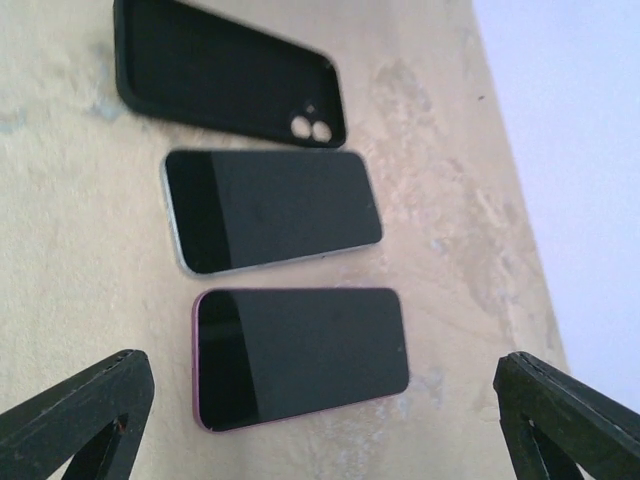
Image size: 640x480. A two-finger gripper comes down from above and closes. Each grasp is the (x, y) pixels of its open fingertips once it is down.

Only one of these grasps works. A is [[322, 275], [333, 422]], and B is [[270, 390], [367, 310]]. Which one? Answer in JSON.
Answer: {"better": "A", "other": "too_narrow"}

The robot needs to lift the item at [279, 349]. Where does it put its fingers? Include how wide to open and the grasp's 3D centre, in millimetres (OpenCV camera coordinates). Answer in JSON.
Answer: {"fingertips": [[308, 274], [318, 427]], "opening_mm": 90, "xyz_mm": [-4, 67, 237]}

